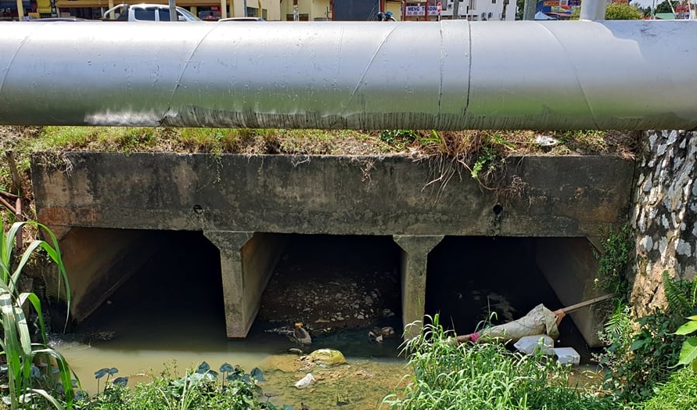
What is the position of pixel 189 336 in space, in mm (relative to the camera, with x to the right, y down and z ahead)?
(-1976, 1638, 6314)

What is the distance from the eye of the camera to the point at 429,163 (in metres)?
5.30

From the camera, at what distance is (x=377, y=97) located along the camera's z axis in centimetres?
289

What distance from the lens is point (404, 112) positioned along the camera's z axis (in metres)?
2.95

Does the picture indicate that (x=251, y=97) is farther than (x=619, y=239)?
No

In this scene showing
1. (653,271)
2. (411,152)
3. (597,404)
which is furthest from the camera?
(411,152)

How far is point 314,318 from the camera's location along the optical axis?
267 inches

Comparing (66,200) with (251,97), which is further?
(66,200)

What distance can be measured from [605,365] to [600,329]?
0.42 metres

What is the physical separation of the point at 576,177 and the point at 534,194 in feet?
1.48

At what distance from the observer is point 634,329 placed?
4.52 metres

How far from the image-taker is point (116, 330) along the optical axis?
6386 mm

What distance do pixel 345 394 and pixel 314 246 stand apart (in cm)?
395

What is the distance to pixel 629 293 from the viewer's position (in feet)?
16.6

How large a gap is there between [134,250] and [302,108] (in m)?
6.07

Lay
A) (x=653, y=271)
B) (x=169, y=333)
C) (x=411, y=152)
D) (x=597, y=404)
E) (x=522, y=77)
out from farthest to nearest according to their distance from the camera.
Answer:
(x=169, y=333) > (x=411, y=152) > (x=653, y=271) > (x=597, y=404) > (x=522, y=77)

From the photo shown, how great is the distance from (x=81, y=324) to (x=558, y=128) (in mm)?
6093

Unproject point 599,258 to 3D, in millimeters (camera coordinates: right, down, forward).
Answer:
(2676, 569, 5388)

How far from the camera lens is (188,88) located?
293cm

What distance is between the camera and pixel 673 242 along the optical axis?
4.17m

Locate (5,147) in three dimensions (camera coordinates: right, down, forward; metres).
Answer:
(-4.30, -0.72, 6.29)

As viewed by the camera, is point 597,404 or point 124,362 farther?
point 124,362

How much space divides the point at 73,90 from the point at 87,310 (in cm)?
457
